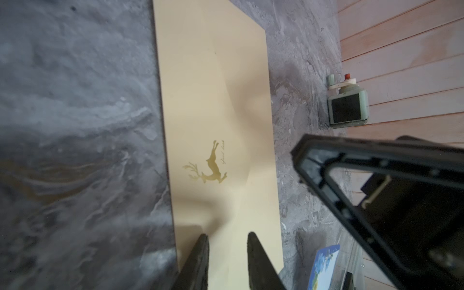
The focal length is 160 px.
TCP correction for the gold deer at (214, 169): 0.3 inches to the left, then 1.2 inches up.
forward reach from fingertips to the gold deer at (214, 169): 1.0 inches.
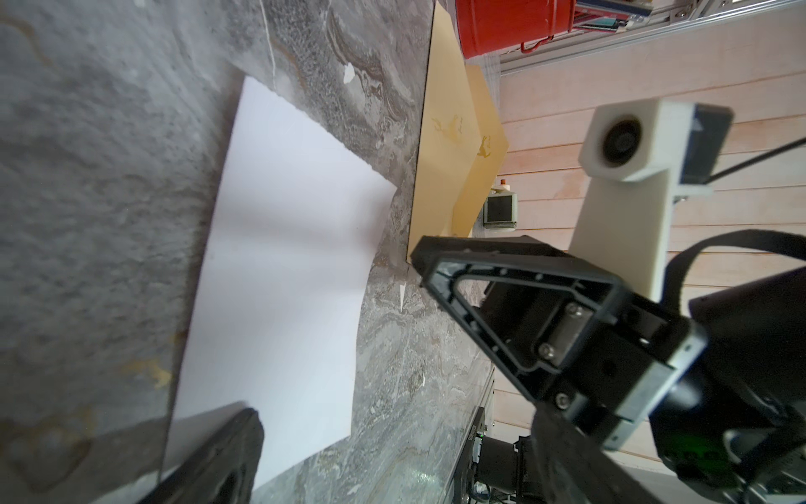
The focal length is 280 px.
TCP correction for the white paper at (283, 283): 1.7 inches to the left, then 1.2 inches up.
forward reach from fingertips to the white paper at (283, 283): 1.1 inches.
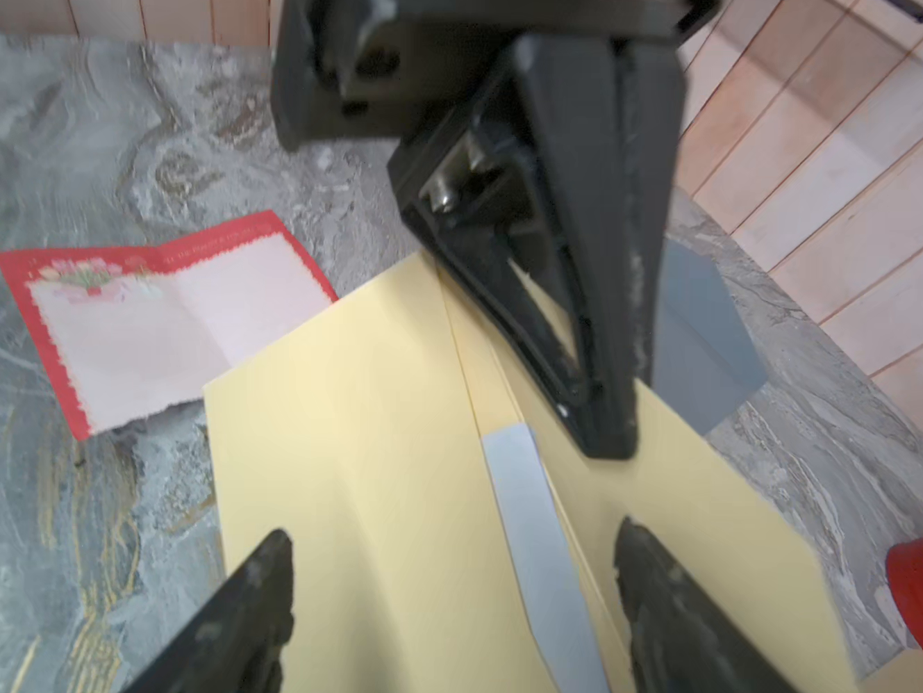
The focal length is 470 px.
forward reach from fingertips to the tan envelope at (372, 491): 1.3 inches.
